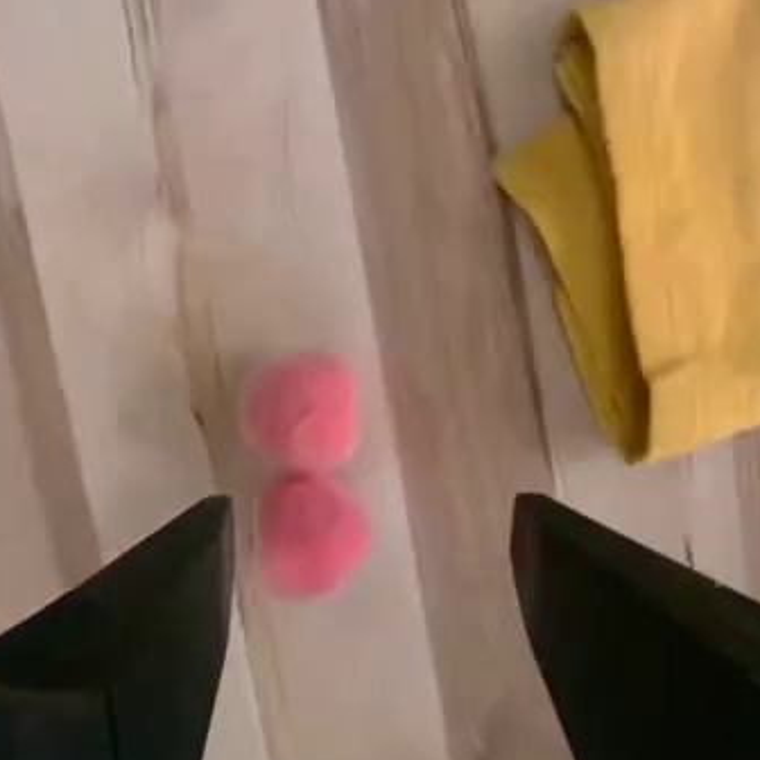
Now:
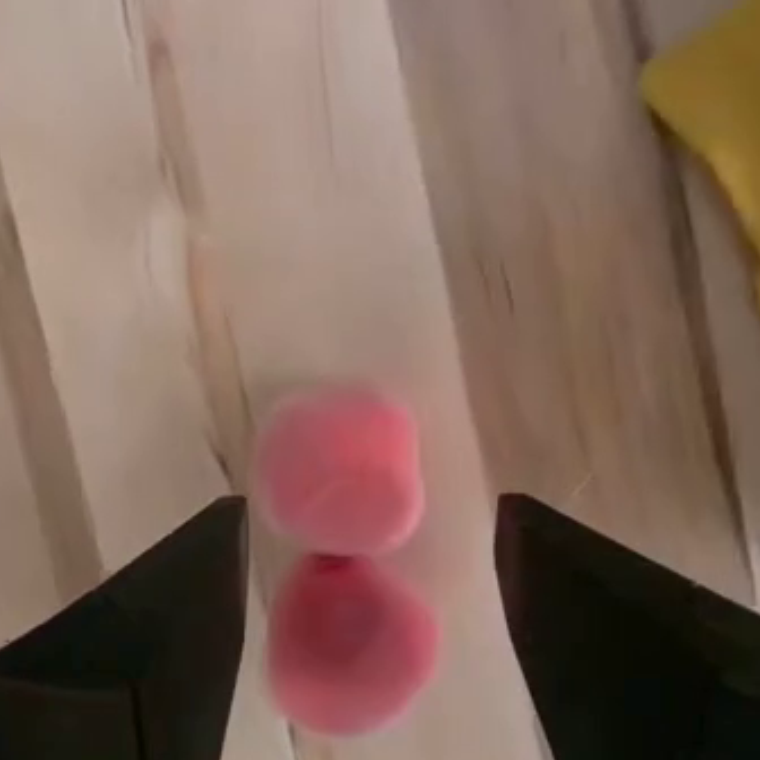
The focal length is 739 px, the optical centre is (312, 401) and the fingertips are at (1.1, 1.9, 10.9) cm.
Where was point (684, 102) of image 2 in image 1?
[518, 183]
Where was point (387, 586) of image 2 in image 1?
[334, 493]
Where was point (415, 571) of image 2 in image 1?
[351, 483]
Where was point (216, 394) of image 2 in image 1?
[195, 368]
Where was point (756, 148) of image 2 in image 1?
[559, 214]
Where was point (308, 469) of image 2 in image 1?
[283, 412]
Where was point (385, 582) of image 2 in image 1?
[332, 490]
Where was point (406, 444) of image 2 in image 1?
[350, 394]
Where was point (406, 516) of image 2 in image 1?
[347, 446]
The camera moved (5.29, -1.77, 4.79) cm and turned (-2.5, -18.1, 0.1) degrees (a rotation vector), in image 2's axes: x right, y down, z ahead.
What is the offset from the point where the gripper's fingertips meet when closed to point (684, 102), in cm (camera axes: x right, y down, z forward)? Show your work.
Match in image 1: (518, 183)
Lens distortion: small
Corrected for the turn = (518, 183) rotated by (2.5, 18.1, -0.1) degrees = (810, 109)
Parallax in x = 810 − 684 = 126 px
Pixels from centre = 810 − 312 = 498 px
Depth = (focal length × move right − pixels from centre × move ahead) / parallax = (739 × 5.29 − 498 × 4.79) / 126 = (3909.31 − 2385.42) / 126 = 1523.89 / 126 = 12.1 cm
Right of the camera = (x − centre x) × depth / focal length = (684 − 312) × 12.1 / 739 = 6.1 cm
Down from the camera = (y − centre y) × depth / focal length = (102 − 401) × 12.1 / 739 = -4.9 cm
From the fingertips = (right, down, depth) − fingertips = (6.1, -4.9, 12.1) − (1.1, 1.9, 10.9) = (5.0, -6.8, 1.2) cm
Is that point where the fingertips would close? no
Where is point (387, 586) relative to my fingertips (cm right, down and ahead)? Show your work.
Match in image 1: (334, 493)
Lens distortion: small
Corrected for the turn = (334, 493) rotated by (2.5, 18.1, -0.1) degrees = (578, 465)
Parallax in x = 578 − 387 = 191 px
Pixels from centre = 578 − 312 = 266 px
Depth = (focal length × move right − pixels from centre × move ahead) / parallax = (739 × 5.29 − 266 × 4.79) / 191 = (3909.31 − 1274.14) / 191 = 2635.17 / 191 = 13.8 cm
Right of the camera = (x − centre x) × depth / focal length = (387 − 312) × 13.8 / 739 = 1.4 cm
Down from the camera = (y − centre y) × depth / focal length = (586 − 401) × 13.8 / 739 = 3.5 cm
From the fingertips = (right, down, depth) − fingertips = (1.4, 3.5, 13.8) − (1.1, 1.9, 10.9) = (0.3, 1.6, 2.9) cm
Is that point where the fingertips would close? no
